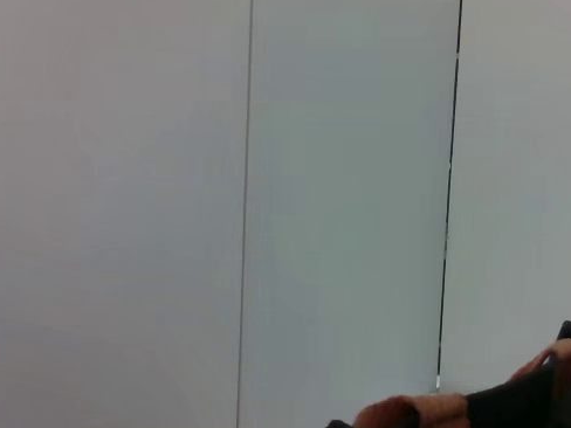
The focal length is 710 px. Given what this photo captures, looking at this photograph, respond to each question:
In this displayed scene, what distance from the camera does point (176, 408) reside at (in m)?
0.512

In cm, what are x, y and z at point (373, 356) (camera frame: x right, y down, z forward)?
(9.5, 15.4, 76.3)

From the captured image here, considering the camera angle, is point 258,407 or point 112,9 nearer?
point 112,9

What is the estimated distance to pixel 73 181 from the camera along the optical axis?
0.422m

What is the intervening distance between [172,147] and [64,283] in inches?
4.73

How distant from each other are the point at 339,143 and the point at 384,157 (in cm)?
9.3

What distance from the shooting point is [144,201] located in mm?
470

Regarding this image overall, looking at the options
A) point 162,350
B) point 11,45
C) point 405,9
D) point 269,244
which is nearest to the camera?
point 11,45

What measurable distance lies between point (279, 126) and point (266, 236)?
91mm

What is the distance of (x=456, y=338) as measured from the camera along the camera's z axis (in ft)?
2.927

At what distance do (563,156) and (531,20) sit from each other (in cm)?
16.2

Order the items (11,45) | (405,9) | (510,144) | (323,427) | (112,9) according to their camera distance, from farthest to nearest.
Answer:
(510,144)
(405,9)
(323,427)
(112,9)
(11,45)

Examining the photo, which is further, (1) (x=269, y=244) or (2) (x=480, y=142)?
(2) (x=480, y=142)

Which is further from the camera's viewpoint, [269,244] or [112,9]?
[269,244]

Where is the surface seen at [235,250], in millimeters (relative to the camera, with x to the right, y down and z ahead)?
(-39, 29, 554)

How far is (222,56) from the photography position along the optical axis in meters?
0.525

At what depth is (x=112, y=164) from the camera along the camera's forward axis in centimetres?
44.6

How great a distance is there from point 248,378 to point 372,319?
214 millimetres

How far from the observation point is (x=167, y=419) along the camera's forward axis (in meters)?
0.505

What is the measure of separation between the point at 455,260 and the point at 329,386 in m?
0.284

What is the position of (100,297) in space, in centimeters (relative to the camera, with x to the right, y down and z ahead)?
(-11.5, 5.2, 44.5)

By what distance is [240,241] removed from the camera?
0.557 meters

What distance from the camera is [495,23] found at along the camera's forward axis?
0.856 m
